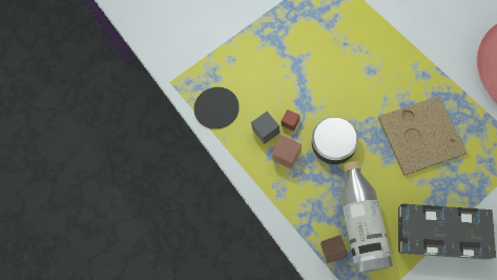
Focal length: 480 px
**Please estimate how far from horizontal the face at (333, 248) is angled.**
0 deg

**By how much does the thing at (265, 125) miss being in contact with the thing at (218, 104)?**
4.1 centimeters

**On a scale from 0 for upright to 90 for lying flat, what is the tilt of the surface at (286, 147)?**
90 deg

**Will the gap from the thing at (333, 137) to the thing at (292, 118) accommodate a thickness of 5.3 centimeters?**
No

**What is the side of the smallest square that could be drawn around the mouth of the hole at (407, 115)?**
2.5 centimeters

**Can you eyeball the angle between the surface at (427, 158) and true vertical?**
90 deg

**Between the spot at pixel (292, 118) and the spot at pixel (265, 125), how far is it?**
5.5 centimeters

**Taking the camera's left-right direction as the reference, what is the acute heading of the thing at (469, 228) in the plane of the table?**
6 deg

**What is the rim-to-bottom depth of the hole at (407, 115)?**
0.8 centimeters

